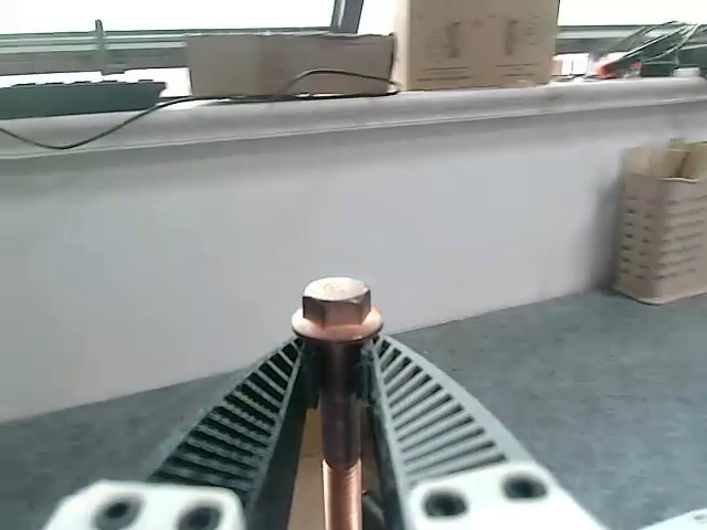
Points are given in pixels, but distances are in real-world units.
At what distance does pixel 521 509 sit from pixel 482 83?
55.8 centimetres

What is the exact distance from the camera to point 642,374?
1.616 feet

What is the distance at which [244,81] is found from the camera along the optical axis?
1.524 ft

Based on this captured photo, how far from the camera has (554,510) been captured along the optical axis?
0.232 ft

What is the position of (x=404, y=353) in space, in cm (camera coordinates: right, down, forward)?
(1.2, 2.0, 11.3)

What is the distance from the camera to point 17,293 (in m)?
0.436

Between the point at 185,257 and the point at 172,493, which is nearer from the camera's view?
the point at 172,493

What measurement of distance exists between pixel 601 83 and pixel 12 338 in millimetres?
673

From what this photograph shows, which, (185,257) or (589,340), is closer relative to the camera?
(185,257)

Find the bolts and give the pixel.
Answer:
[337, 320]

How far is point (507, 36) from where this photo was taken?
0.554m

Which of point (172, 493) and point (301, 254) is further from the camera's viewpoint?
point (301, 254)

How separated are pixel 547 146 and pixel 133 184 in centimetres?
46.0

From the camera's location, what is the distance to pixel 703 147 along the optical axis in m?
0.651

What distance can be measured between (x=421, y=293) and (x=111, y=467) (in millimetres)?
358

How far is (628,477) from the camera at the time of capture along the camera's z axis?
0.366 meters

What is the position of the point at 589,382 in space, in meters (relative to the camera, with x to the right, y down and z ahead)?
(0.227, 0.112, 0.482)

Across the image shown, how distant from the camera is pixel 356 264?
21.55 inches
